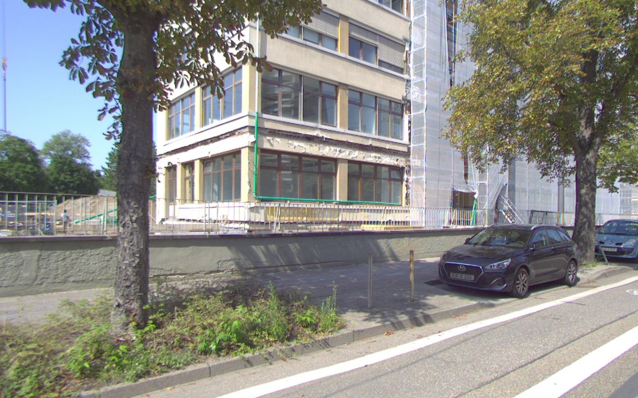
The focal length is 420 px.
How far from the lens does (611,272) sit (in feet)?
39.1

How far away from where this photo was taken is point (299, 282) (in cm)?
908

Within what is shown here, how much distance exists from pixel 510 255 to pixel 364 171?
22934 millimetres

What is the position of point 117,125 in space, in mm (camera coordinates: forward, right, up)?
(5169, -2408, 843)

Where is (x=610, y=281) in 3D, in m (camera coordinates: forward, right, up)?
(10.66, 7.54, -2.05)

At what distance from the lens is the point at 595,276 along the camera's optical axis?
1133cm

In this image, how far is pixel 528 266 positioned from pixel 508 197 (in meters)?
24.7

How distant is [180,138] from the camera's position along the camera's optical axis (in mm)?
27168

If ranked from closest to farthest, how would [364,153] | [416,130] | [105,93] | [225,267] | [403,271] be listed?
[105,93]
[225,267]
[403,271]
[364,153]
[416,130]

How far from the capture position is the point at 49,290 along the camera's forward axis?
7623 millimetres

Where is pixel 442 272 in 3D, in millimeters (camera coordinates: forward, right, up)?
(9592, 2850, -1617)

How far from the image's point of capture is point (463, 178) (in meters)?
29.2

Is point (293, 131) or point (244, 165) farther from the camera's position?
point (293, 131)

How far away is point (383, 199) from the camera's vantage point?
97.5ft

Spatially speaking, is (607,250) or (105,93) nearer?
(105,93)

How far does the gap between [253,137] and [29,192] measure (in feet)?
43.8

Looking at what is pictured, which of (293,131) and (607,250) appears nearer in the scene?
(607,250)

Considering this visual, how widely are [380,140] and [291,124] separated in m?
6.68

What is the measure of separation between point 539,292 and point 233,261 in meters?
6.88

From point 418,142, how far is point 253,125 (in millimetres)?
11461

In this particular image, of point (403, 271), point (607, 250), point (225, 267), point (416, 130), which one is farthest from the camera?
point (416, 130)

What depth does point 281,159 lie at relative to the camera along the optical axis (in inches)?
950

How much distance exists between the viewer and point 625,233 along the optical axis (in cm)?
1547
